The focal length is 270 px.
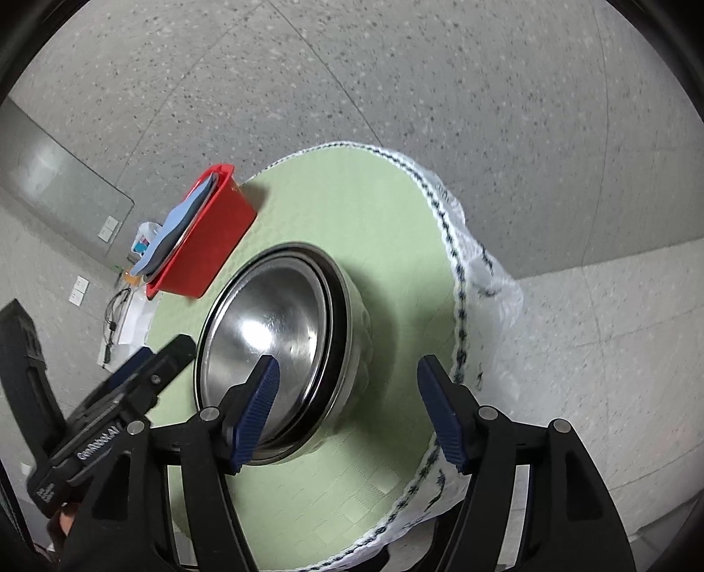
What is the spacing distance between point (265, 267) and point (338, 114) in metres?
0.466

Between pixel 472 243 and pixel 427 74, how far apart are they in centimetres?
41.6

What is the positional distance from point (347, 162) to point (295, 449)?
11.59 inches

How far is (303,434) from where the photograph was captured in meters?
0.114

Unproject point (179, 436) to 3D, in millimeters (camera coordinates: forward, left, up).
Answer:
(64, 53, -45)

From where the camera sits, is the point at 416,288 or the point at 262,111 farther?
the point at 262,111

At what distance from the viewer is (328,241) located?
0.252 metres

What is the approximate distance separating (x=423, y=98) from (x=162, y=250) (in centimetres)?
51.9

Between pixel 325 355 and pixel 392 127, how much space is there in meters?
0.537

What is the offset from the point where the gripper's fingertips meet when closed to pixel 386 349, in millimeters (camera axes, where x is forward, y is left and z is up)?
(44, -25, -1)

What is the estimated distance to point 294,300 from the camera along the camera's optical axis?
0.502 ft

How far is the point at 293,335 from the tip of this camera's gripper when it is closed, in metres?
0.039

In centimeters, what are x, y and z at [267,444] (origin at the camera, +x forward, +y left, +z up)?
(11.4, 3.9, -7.4)

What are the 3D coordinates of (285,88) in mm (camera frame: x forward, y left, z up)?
(421, 122, 407)

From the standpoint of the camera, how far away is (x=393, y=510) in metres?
0.121

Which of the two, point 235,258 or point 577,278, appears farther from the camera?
point 577,278

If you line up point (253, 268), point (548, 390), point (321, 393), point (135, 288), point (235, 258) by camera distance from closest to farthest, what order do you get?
point (321, 393)
point (253, 268)
point (235, 258)
point (548, 390)
point (135, 288)

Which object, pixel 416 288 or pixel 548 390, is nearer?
pixel 416 288

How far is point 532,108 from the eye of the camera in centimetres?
36.6

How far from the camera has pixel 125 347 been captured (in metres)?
0.935

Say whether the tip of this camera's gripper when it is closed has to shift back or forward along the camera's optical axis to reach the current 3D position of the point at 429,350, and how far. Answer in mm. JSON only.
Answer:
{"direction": "forward", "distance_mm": 29}

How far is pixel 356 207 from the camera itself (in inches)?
9.89

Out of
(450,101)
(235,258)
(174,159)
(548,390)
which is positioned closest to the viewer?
(235,258)

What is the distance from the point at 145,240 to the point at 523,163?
1214 mm

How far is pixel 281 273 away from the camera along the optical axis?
0.161 meters

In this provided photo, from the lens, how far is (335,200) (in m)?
0.275

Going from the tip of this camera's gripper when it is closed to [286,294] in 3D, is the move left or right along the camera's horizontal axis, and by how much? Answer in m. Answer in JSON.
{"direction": "left", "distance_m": 0.037}
